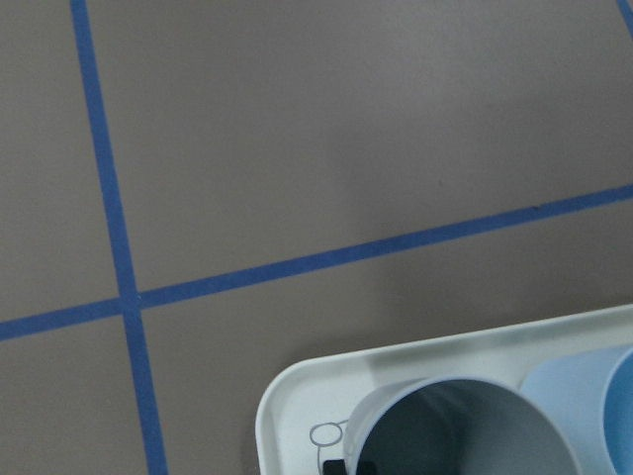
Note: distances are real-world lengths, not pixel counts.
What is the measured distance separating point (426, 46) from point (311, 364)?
0.234 metres

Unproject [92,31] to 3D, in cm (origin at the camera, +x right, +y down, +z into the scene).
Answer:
(-14.5, -13.5, 29.7)

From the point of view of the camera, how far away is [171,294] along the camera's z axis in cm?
26.6

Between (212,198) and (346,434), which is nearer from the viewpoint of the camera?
(346,434)

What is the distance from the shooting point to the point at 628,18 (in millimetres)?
359

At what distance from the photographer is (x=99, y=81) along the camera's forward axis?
29.0 centimetres

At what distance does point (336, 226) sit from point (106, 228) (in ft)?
0.450

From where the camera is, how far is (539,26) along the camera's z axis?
0.345 meters

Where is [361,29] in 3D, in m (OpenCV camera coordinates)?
(0.031, -0.149, 0.324)

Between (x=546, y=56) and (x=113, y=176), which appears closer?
(x=113, y=176)

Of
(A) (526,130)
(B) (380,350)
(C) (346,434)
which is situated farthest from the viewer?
(A) (526,130)

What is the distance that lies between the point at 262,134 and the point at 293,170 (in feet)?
0.103

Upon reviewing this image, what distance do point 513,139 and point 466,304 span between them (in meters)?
0.123

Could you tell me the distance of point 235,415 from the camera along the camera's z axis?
0.256 m

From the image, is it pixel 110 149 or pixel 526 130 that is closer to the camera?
pixel 110 149

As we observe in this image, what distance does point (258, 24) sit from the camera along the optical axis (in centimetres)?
31.4

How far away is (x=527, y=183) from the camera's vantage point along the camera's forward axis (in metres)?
0.313

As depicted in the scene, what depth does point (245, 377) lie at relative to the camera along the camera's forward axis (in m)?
0.261

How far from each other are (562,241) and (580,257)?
1.6 centimetres

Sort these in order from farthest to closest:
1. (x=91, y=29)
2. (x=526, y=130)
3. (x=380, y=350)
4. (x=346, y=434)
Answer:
(x=526, y=130) → (x=91, y=29) → (x=380, y=350) → (x=346, y=434)

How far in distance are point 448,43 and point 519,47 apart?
0.055m

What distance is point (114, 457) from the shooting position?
0.243 meters

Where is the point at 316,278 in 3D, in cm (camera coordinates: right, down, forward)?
(-0.1, 2.3, 27.9)
